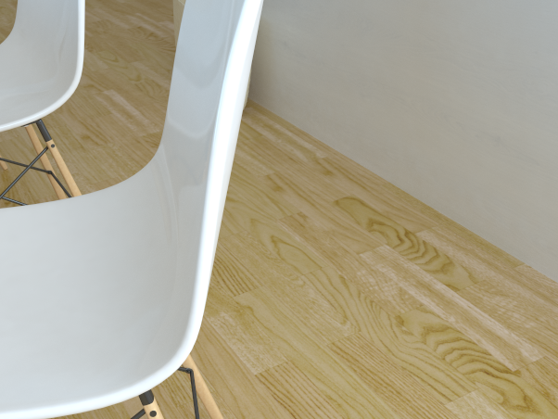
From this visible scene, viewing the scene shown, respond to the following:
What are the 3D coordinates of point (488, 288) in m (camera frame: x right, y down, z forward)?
(0.41, 0.16, 1.68)

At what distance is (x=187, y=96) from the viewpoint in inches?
38.3

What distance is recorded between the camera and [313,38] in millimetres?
2214

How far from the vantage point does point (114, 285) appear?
3.09 ft

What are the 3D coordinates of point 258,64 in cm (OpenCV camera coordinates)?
(-6, -45, 255)

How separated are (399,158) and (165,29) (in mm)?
1742

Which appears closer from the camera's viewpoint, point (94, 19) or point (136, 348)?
point (136, 348)

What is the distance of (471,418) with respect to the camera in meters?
1.37

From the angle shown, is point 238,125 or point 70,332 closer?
point 238,125

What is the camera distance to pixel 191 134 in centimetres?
96

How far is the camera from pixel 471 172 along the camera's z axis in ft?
5.94

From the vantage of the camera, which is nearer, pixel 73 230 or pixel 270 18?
pixel 73 230

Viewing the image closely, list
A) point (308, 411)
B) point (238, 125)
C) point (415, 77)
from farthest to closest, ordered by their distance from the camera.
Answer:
point (415, 77)
point (308, 411)
point (238, 125)

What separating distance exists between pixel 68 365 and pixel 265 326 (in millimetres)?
821

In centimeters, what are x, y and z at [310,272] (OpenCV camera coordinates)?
(7, 13, 176)

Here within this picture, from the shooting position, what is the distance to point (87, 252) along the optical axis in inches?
39.4

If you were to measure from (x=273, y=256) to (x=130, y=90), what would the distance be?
122 centimetres

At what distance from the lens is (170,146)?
3.41 feet

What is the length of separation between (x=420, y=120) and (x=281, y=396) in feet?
2.56

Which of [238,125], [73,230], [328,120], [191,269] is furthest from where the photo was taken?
[328,120]

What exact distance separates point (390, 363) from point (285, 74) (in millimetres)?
1153

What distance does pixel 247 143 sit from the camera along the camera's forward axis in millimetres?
2361

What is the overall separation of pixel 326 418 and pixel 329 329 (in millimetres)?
235
